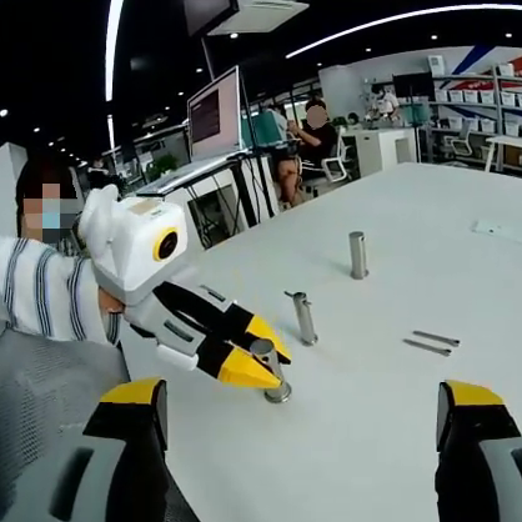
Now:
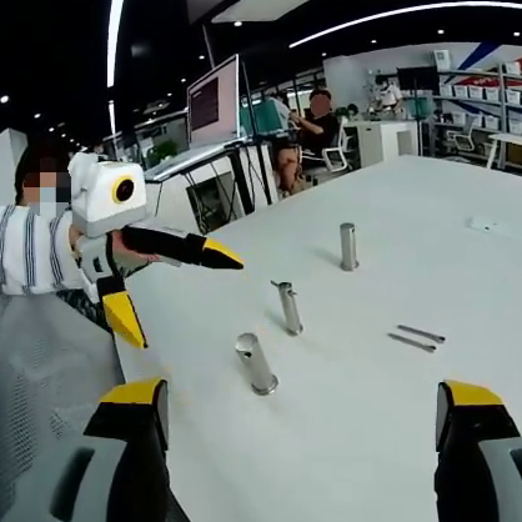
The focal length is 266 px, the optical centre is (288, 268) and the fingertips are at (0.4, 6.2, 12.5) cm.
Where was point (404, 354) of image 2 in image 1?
[418, 360]
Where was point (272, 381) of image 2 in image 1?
[286, 389]
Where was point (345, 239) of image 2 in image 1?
[354, 247]
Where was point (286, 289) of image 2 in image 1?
[301, 299]
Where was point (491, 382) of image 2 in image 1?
[492, 383]
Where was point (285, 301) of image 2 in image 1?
[300, 311]
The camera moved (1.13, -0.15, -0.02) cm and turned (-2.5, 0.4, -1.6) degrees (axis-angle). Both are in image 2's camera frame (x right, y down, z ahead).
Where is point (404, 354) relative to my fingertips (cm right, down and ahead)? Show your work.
Match in image 1: (418, 360)
Lens distortion: too large to triangulate
Depth ≈ 22.8 cm
Right of the camera ≈ 11.2 cm
Down from the camera ≈ 8.3 cm
From the fingertips = (right, down, depth) - fingertips = (11.2, 8.3, 22.8) - (0.4, 6.2, 12.5) = (10.8, 2.1, 10.3) cm
Between the fingers? no
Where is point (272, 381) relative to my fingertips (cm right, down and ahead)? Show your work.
Match in image 1: (286, 389)
Lens distortion: too large to triangulate
Depth ≈ 22.6 cm
Right of the camera ≈ -1.4 cm
Down from the camera ≈ 10.3 cm
From the fingertips = (right, down, depth) - fingertips = (-1.4, 10.3, 22.6) - (0.4, 6.2, 12.5) = (-1.8, 4.1, 10.1) cm
Between the fingers? no
